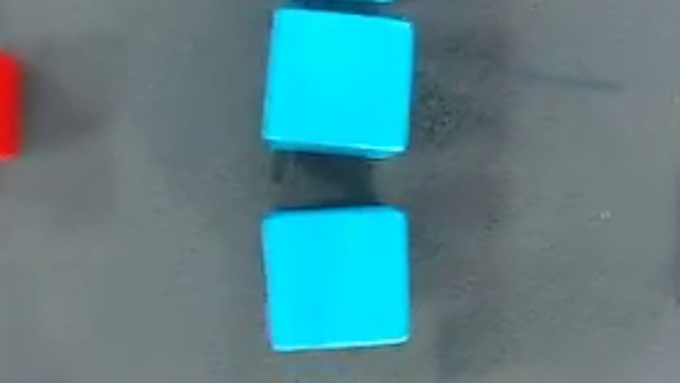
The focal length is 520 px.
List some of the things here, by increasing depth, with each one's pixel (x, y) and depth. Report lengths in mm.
- blue cube: [337, 84], 108 mm
- blue cube: [335, 279], 109 mm

